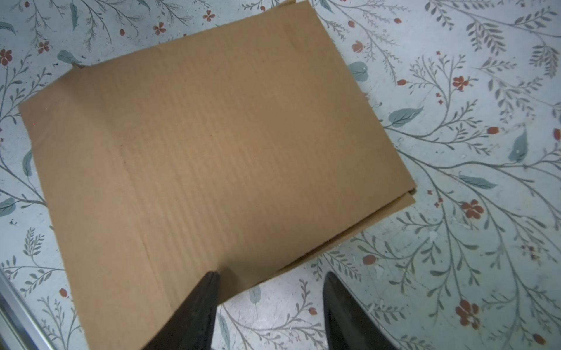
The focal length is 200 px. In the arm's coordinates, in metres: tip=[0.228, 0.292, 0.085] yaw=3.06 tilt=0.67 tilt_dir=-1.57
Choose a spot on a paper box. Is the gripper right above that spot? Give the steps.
Paper box: at (215, 155)
Going straight down, the gripper lands at: (268, 277)
Error right in the picture ~ -0.031 m
Error up in the picture ~ 0.063 m
Picture right, in the arm's axes = (cos(yaw), sin(yaw)) = (cos(3.06), sin(3.06)) = (-0.997, 0.082)
Picture up, in the arm's axes = (-sin(yaw), cos(yaw)) = (-0.082, -0.997)
Move = error right * picture right + error up * picture up = -0.031 * (-0.997, 0.082) + 0.063 * (-0.082, -0.997) = (0.026, -0.065) m
Goal = tip + move = (0.228, 0.292) + (0.026, -0.065) = (0.254, 0.227) m
Length of the move = sqrt(0.026**2 + (-0.065)**2) = 0.070 m
Lined up (within 0.02 m)? 0.070 >= 0.02, so no
